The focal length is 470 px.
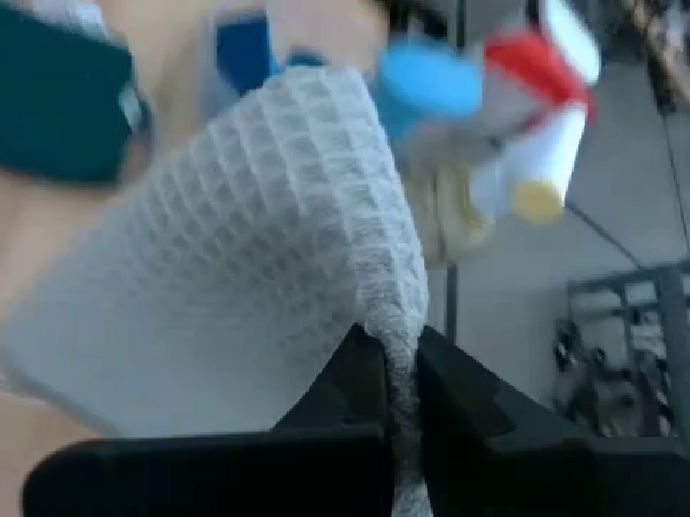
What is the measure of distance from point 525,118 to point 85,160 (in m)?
0.320

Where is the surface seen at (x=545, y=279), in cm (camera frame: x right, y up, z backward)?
(104.6, -10.9, -239.7)

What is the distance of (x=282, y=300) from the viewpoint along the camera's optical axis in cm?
12.0

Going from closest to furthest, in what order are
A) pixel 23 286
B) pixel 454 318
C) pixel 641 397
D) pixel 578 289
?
pixel 23 286, pixel 454 318, pixel 641 397, pixel 578 289

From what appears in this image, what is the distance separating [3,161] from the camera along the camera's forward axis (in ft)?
1.076

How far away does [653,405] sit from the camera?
7.077 feet

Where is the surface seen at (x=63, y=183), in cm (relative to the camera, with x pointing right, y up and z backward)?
(-20.9, 5.6, -35.1)

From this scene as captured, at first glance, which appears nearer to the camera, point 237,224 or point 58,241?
point 237,224

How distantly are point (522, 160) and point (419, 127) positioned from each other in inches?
2.59

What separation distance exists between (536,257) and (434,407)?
2.525m

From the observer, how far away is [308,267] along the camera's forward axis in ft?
0.357

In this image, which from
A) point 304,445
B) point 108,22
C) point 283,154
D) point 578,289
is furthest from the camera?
point 578,289

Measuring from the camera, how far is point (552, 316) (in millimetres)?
2347

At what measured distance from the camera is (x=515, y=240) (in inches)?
90.94

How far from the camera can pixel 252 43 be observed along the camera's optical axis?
0.437 metres

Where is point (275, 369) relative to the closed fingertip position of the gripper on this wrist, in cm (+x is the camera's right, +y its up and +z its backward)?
(-3.3, -1.2, -2.2)

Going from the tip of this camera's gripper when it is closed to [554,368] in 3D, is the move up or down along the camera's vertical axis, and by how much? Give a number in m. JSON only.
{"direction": "down", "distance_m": 0.516}

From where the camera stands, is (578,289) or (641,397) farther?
(578,289)

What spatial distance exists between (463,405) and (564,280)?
2.722m

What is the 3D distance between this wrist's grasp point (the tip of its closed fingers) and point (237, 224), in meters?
0.050

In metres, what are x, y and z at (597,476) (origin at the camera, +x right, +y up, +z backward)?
(0.020, -0.017, -0.036)

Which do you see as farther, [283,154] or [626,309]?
[626,309]

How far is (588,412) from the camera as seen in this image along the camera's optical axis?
2312 mm

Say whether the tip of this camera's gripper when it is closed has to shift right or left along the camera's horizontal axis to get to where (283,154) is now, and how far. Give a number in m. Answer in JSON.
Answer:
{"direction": "left", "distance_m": 0.028}

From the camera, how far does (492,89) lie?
11.91 inches

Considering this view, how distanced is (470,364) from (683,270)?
2591mm

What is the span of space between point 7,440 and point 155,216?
26.0 cm
